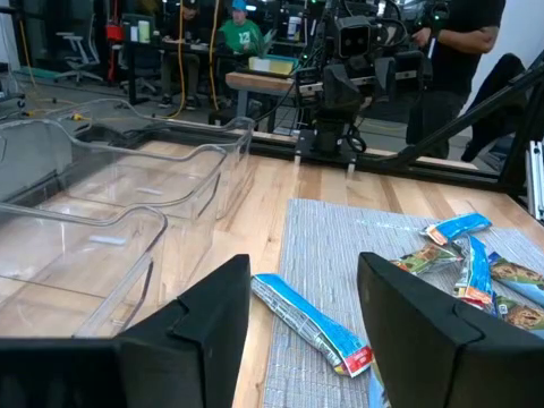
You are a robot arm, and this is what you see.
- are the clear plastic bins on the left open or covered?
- open, no lids
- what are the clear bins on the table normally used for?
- holding or sorting items
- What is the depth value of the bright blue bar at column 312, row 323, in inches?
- 11.8 in
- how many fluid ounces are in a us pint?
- 16 fluid ounces
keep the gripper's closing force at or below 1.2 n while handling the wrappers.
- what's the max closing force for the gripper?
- 1.2 n
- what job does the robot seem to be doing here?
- it seems to be picking up packaged snack bars, probably to put them in the clear bins.
